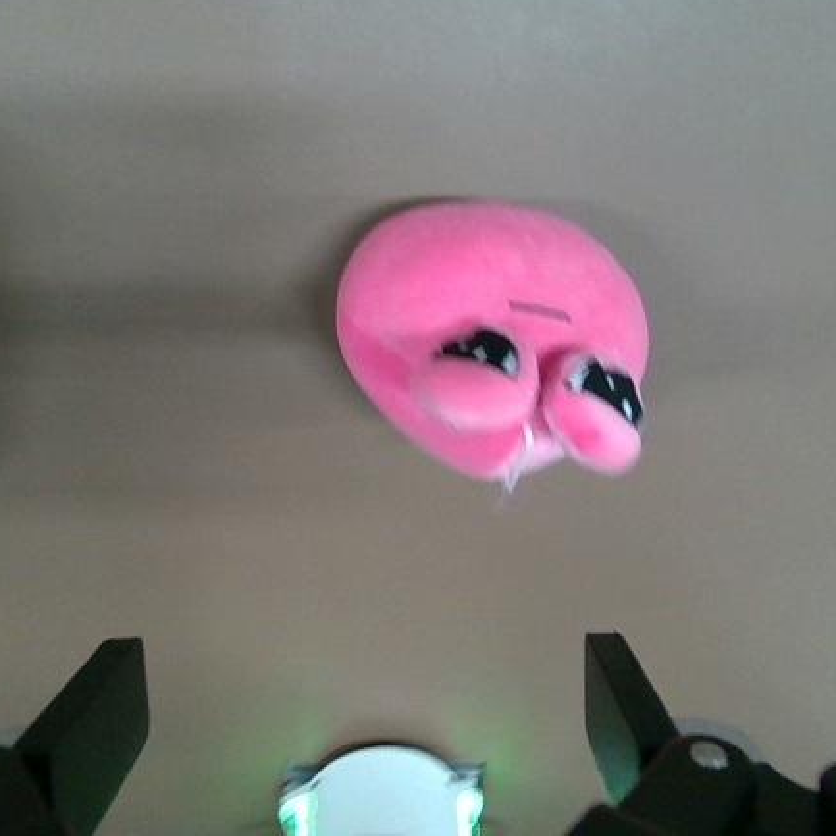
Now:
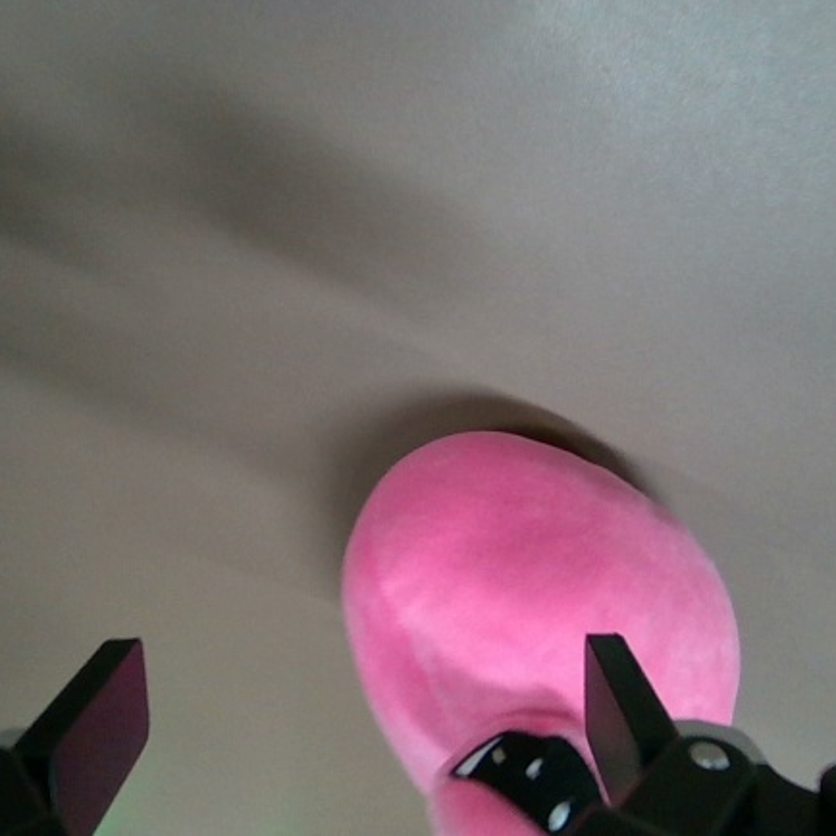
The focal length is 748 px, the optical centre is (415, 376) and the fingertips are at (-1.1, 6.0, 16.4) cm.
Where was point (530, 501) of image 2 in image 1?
[420, 227]
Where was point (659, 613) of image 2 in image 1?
[528, 250]
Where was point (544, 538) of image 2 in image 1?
[433, 239]
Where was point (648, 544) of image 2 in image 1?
[506, 215]
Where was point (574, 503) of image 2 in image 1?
[449, 216]
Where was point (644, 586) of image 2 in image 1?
[511, 238]
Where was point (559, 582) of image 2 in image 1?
[450, 255]
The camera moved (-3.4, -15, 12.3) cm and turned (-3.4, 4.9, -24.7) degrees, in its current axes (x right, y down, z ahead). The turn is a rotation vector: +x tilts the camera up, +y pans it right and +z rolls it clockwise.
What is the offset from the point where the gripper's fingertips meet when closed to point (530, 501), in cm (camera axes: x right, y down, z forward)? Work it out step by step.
In image 1: (420, 227)
Lens distortion: small
With the camera's turn undone = (420, 227) rotated by (3.4, -4.9, 24.7) degrees = (430, 184)
Shift in y = 184 - 501 = -317 px
Pixels from centre = 184 - 376 = -192 px
Depth = (focal length * move down - pixels from centre * move ahead) / shift = (748 * (-15) - (-192) * 12.3) / (-317) = (-11220 - (-2361.6)) / (-317) = -8858.4 / (-317) = 27.9 cm
Right of the camera = (x - centre x) * depth / focal length = (530 - 415) * 27.9 / 748 = 4.3 cm
Down from the camera = (y - centre y) * depth / focal length = (501 - 376) * 27.9 / 748 = 4.7 cm
Offset = (right, down, depth) - fingertips = (4.3, 4.7, 27.9) - (-1.1, 6.0, 16.4) = (5.4, -1.3, 11.5) cm
Would closing now pinch that exact spot? no
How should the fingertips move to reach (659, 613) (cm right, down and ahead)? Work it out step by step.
In image 1: (528, 250)
Lens distortion: small
With the camera's turn undone = (528, 250) rotated by (3.4, -4.9, 24.7) degrees = (517, 252)
Shift in y = 252 - 613 = -361 px
Pixels from centre = 252 - 376 = -124 px
Depth = (focal length * move down - pixels from centre * move ahead) / shift = (748 * (-15) - (-124) * 12.3) / (-361) = (-11220 - (-1525.2)) / (-361) = -9694.8 / (-361) = 26.9 cm
Right of the camera = (x - centre x) * depth / focal length = (659 - 415) * 26.9 / 748 = 8.8 cm
Down from the camera = (y - centre y) * depth / focal length = (613 - 376) * 26.9 / 748 = 8.5 cm
Offset = (right, down, depth) - fingertips = (8.8, 8.5, 26.9) - (-1.1, 6.0, 16.4) = (9.9, 2.5, 10.5) cm
Would closing now pinch that exact spot? no
